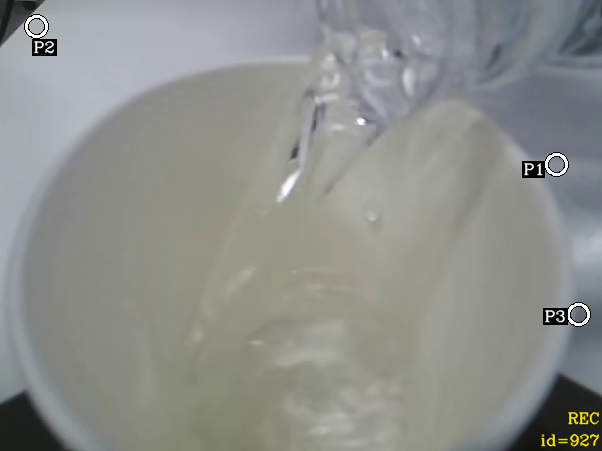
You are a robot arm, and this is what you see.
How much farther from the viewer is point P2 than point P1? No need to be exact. Something like 0.10 metres.
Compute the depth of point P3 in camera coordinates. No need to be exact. Roughly 0.16 metres.
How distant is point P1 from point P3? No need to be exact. Approximately 0.08 metres.
